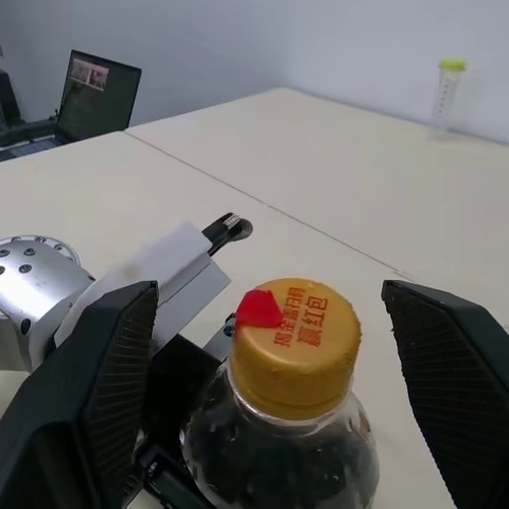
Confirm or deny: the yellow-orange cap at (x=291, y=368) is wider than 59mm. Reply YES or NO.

NO

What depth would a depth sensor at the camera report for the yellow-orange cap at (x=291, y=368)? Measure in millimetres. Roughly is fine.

82mm

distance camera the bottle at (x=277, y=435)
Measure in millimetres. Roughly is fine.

100mm

